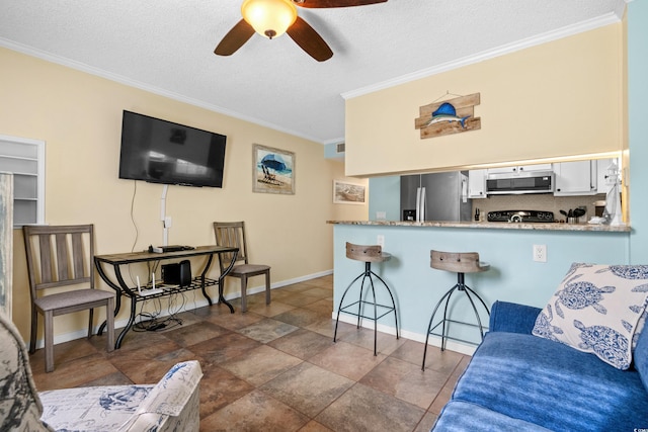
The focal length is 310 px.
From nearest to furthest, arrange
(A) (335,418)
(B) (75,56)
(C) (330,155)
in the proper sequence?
(A) (335,418) → (B) (75,56) → (C) (330,155)

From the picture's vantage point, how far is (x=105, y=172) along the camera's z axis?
3.06 m

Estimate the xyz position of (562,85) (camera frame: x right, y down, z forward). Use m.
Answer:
(1.84, -1.01, 2.37)

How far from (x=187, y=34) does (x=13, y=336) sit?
2594 millimetres

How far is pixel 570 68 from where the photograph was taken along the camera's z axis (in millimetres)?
2344

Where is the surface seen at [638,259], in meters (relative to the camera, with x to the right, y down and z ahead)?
(1.93, 0.27, 1.89)

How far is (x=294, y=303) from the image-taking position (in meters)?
4.02

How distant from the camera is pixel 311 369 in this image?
228cm

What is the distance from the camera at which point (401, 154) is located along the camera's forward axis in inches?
124

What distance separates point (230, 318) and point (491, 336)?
2.65m

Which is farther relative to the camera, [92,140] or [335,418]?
[92,140]

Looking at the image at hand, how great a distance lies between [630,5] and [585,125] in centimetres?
75

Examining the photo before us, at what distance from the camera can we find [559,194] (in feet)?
12.3

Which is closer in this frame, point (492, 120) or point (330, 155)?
point (492, 120)

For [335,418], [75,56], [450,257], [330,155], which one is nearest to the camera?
[335,418]

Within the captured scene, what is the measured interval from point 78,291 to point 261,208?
242 centimetres

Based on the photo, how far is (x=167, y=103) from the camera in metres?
3.53

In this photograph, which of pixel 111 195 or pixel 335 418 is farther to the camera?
pixel 111 195

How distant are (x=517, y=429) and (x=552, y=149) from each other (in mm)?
2227

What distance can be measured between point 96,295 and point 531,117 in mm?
3814

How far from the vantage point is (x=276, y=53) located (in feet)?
8.68

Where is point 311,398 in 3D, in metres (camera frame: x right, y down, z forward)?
(-0.08, 1.14, 1.92)

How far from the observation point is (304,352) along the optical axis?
8.43 ft
